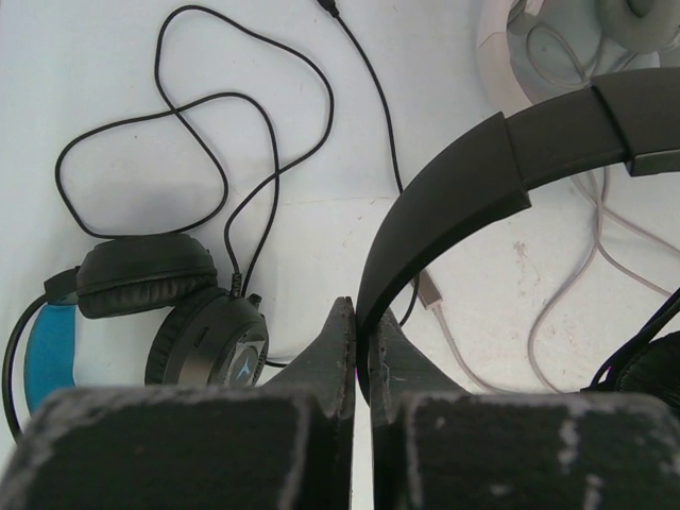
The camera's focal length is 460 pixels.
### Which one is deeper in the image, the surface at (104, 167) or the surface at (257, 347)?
The surface at (104, 167)

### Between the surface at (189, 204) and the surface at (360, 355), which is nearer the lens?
The surface at (360, 355)

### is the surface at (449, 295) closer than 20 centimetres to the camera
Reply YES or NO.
NO

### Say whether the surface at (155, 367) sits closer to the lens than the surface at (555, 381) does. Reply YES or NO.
YES

